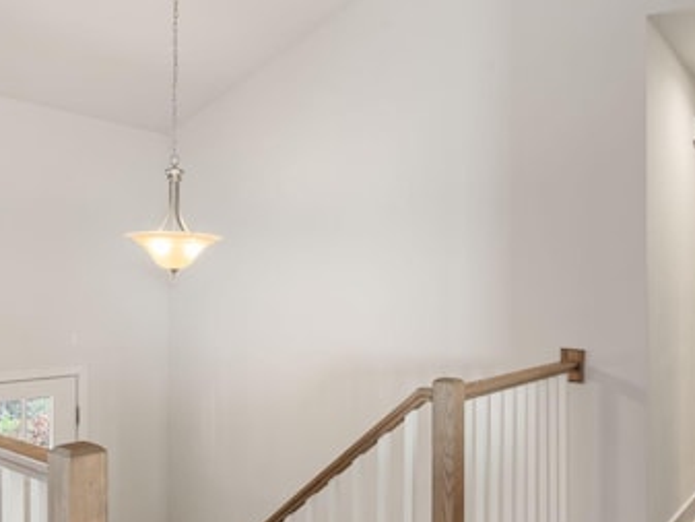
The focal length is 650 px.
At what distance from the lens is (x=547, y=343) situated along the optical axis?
314 cm

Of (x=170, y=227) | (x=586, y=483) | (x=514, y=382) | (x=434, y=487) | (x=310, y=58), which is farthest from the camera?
(x=310, y=58)

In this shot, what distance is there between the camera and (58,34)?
3634 millimetres

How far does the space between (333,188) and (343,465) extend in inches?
81.6

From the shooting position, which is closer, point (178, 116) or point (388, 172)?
point (388, 172)

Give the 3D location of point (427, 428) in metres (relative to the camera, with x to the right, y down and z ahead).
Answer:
(0.42, 0.88, 3.41)

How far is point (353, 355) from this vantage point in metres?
3.88

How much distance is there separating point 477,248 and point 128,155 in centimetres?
273

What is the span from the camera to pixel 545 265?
10.4 ft

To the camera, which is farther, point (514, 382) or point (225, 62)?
point (225, 62)

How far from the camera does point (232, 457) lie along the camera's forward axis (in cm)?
446

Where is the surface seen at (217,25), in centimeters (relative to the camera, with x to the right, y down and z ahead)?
(-79, -141, 392)

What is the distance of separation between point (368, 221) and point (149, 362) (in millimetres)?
2119

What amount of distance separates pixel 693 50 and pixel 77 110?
12.0ft

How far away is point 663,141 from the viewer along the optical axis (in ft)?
10.3

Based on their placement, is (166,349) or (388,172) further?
(166,349)

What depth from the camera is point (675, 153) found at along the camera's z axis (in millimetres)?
3308

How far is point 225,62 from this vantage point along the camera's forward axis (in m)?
4.30

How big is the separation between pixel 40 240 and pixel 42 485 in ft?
10.9

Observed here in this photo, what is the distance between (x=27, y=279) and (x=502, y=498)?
10.5 feet

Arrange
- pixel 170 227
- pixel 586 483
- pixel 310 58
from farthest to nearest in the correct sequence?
pixel 310 58
pixel 170 227
pixel 586 483

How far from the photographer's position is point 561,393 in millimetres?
2895

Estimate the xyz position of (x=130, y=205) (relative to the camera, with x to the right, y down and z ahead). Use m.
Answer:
(-1.62, -0.41, 4.70)
